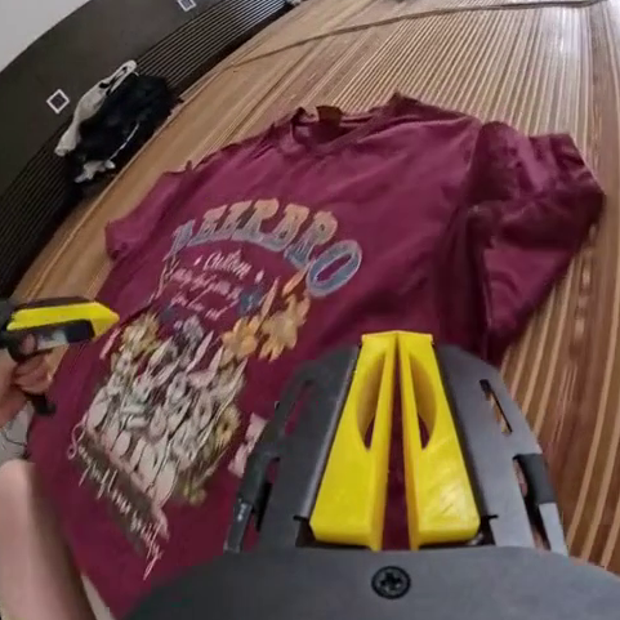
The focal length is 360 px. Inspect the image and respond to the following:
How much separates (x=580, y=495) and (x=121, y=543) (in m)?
0.490

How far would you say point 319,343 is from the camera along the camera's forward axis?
1.184 ft

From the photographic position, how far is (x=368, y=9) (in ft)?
3.231

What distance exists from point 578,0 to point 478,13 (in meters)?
0.246

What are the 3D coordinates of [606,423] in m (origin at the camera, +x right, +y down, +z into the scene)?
(0.202, 0.085, 0.189)

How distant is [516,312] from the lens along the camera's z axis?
0.859 ft

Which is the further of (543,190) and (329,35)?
(329,35)

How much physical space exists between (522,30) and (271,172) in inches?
22.30

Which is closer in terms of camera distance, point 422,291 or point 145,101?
point 422,291

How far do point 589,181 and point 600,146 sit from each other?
0.264 feet

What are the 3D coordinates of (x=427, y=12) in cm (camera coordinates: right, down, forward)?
(26.9, -80.4, 73.9)

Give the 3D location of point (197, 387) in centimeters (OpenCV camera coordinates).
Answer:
(-13.6, 9.1, 42.9)

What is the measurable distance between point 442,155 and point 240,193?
34.0 cm

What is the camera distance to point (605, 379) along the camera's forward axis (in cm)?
20.3

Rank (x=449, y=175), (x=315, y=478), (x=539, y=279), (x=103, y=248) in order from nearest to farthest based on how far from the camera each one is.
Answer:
1. (x=315, y=478)
2. (x=539, y=279)
3. (x=449, y=175)
4. (x=103, y=248)

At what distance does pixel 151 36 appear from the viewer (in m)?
1.555

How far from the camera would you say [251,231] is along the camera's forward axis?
1.704ft

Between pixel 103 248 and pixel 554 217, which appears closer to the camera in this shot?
pixel 554 217

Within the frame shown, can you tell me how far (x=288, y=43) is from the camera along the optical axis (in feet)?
3.643

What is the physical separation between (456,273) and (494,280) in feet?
0.124

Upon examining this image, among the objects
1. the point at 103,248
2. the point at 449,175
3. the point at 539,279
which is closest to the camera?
the point at 539,279

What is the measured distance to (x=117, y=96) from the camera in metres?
1.097

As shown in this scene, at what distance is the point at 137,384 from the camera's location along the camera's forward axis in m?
0.497
